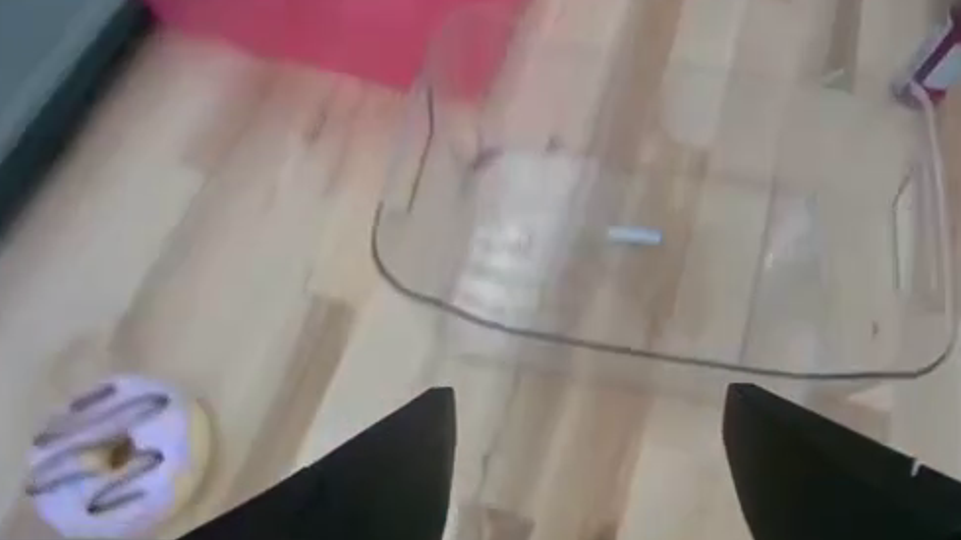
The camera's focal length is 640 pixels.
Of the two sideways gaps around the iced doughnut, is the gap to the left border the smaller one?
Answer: Yes
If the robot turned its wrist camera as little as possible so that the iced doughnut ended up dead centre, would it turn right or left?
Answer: Left
